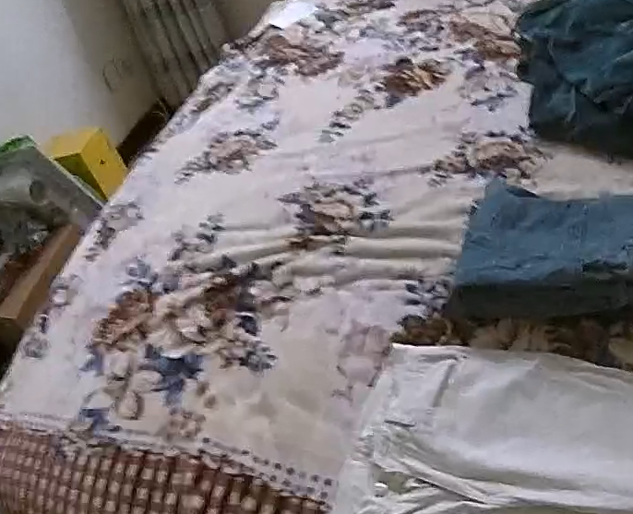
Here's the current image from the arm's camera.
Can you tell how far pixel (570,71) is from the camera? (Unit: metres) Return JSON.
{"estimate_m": 1.060}
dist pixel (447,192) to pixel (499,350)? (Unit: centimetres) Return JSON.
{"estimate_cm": 33.6}
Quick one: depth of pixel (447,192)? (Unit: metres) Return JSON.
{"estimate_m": 0.967}
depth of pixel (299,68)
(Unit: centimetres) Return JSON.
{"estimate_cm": 144.7}
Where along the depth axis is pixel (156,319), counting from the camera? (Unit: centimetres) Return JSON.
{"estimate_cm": 96.5}
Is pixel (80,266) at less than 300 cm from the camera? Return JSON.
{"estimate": true}
